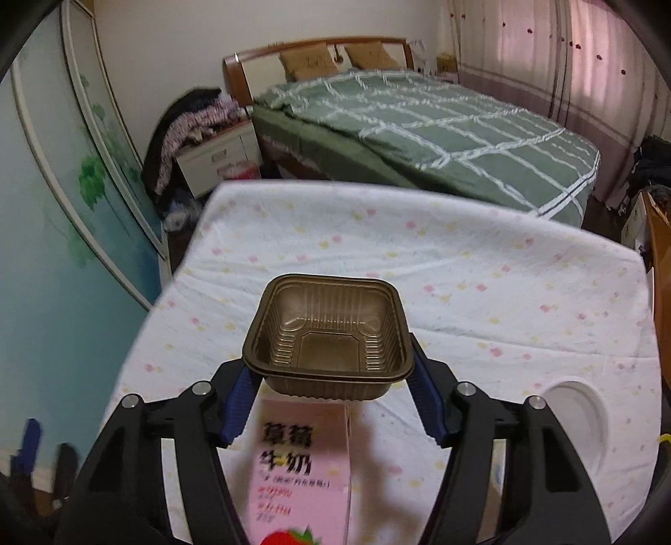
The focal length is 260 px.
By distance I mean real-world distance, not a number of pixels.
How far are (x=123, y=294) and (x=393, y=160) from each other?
3.376ft

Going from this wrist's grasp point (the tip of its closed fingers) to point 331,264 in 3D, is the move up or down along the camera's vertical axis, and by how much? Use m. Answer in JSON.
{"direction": "up", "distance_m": 0.046}

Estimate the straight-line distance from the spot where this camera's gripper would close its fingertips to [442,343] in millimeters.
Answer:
98

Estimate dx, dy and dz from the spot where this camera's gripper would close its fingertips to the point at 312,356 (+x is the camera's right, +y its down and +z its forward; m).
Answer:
(-0.011, 0.002, -0.012)

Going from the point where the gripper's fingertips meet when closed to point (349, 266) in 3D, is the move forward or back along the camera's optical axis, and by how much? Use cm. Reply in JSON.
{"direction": "forward", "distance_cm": 10.8}

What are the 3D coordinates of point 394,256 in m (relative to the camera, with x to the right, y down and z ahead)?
(0.058, -0.017, 0.236)

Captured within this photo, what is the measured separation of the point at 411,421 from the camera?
0.148m

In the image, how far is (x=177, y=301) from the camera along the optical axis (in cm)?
23.5

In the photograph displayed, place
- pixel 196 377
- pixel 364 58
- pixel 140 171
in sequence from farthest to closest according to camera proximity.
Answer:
pixel 364 58 → pixel 140 171 → pixel 196 377

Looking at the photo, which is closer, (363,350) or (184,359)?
(363,350)

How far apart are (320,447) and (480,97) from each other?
7.699 ft

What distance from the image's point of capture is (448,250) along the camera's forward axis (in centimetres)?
23.1

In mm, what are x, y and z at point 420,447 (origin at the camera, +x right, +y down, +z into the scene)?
(57, 114, 135)

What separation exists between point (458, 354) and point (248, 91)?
2238 mm

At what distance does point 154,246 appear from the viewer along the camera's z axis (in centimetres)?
134.5

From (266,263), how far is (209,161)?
1708mm

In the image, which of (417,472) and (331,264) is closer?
(417,472)

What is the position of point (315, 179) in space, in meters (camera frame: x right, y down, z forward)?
(-0.090, -0.476, 1.227)

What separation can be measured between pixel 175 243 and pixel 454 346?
185.3 cm

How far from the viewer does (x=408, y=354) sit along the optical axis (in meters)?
0.094

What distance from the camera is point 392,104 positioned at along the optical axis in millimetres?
1222

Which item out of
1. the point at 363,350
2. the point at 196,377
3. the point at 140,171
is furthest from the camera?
the point at 140,171

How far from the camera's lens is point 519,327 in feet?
0.573

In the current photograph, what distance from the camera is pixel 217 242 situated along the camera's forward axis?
0.920ft

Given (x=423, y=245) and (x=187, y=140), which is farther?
(x=187, y=140)

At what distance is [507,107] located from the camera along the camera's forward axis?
51.84 inches

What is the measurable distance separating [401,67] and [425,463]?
9.469 ft
